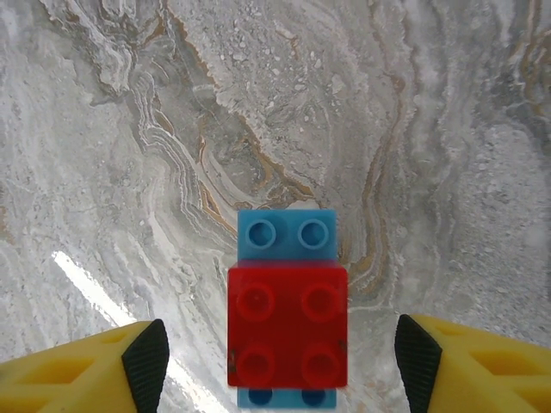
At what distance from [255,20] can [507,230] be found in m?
0.18

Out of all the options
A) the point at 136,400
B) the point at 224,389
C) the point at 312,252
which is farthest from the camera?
the point at 224,389

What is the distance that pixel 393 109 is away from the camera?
0.614 ft

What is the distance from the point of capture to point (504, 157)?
18.5cm

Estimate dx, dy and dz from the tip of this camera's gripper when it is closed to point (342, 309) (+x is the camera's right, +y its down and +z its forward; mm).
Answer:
(17, -7, 1)

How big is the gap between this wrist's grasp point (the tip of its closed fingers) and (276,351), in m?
0.006

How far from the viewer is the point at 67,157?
18.7 cm

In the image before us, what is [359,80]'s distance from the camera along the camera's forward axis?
188mm

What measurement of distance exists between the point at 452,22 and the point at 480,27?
16mm

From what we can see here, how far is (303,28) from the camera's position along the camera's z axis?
0.19m

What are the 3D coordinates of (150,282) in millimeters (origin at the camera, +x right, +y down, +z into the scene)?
(-69, 42, 184)

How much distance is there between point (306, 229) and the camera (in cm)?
10.2

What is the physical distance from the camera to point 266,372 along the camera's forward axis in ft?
0.31

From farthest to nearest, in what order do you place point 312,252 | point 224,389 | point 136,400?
point 224,389
point 312,252
point 136,400

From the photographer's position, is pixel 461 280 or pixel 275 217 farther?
pixel 461 280

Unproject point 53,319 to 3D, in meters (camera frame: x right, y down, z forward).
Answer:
(-0.123, 0.062, 0.183)

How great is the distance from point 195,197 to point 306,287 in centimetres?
10.9

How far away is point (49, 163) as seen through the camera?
0.614 ft

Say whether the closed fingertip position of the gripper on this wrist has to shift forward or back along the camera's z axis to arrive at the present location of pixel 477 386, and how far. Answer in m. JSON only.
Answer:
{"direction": "back", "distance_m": 0.036}

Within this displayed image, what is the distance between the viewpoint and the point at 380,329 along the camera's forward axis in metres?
0.18

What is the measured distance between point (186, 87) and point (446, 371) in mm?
179

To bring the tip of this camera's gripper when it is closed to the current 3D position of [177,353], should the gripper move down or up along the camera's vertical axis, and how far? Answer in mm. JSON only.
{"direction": "down", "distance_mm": 44}

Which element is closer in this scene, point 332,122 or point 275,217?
point 275,217

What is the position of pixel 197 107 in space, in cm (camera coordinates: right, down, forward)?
(-4.4, -5.6, 18.8)

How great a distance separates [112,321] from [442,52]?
9.34 inches

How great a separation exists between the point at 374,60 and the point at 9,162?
214 mm

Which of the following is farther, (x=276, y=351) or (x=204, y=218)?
(x=204, y=218)
